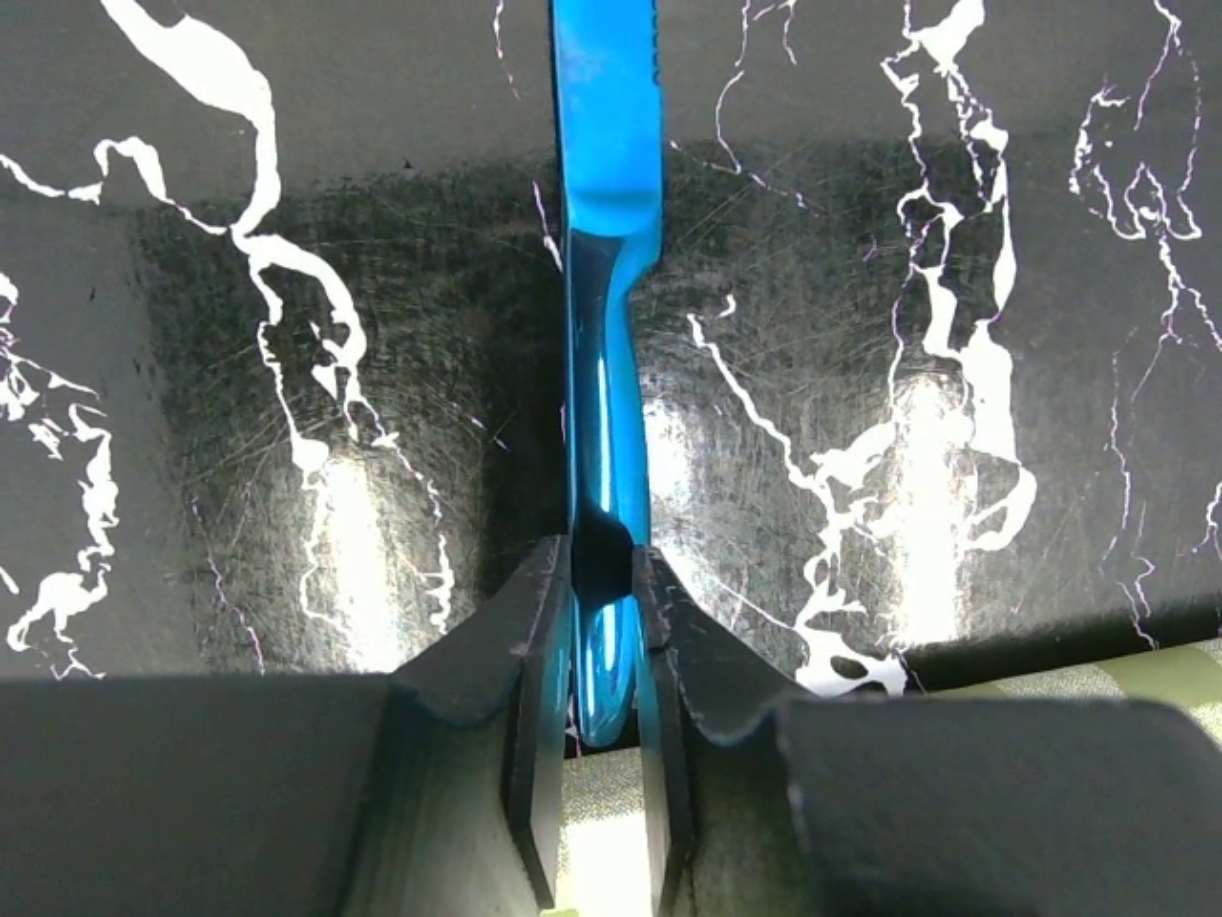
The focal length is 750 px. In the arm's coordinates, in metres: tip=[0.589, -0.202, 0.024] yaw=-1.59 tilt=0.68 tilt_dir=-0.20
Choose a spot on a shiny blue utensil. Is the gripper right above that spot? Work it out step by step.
Shiny blue utensil: pixel (604, 39)
Going straight down, the gripper lands at: (603, 559)
Error right in the picture ≈ -0.001 m
Error up in the picture ≈ 0.097 m
Picture right, in the arm's axes = (cos(yaw), sin(yaw)) = (cos(-1.59), sin(-1.59)) = (-0.019, -1.000)
Picture up, in the arm's axes = (-sin(yaw), cos(yaw)) = (1.000, -0.019)
Move = error right · picture right + error up · picture up = -0.001 · (-0.019, -1.000) + 0.097 · (1.000, -0.019) = (0.097, -0.001) m
Goal = tip + move = (0.589, -0.202) + (0.097, -0.001) = (0.686, -0.203) m
Length of the move = √(0.097² + (-0.001)²) = 0.097 m
Lined up (within 0.02 m)? 0.097 ≥ 0.02, so no
